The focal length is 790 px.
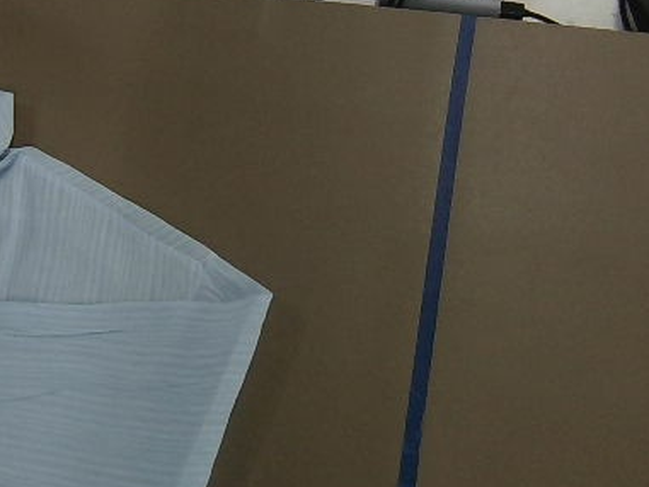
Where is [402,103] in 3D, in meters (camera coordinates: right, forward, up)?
(0.051, 0.512, 0.091)

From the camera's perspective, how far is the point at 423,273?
1.577 feet

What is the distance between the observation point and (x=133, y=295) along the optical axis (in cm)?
47.9

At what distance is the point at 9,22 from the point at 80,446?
29.5 centimetres

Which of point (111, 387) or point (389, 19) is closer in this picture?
point (111, 387)

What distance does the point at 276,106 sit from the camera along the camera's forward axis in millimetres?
514

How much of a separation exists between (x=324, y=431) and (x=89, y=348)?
15.0 centimetres

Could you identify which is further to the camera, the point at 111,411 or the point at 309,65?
the point at 309,65

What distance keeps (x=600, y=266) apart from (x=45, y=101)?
37.1cm

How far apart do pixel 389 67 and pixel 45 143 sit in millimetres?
233

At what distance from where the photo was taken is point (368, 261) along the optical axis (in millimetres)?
484

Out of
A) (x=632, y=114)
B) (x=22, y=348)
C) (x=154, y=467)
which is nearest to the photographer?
(x=154, y=467)

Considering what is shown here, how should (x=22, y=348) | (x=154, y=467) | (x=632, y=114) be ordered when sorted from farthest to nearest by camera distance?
(x=632, y=114), (x=22, y=348), (x=154, y=467)

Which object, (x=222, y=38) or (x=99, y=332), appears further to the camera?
(x=222, y=38)

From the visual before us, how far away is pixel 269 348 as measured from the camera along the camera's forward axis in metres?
0.470

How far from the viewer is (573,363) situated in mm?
463

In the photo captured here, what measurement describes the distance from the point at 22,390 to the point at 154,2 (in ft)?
0.895

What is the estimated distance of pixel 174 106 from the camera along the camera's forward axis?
1.695 feet

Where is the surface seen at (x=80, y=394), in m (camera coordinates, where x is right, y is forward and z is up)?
(-0.145, 0.463, -0.090)

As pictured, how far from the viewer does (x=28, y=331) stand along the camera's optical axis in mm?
474

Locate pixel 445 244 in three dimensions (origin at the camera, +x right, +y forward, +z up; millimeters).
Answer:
(74, 486, 0)

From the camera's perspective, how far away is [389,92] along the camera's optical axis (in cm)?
51.5

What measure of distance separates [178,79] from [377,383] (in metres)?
0.239
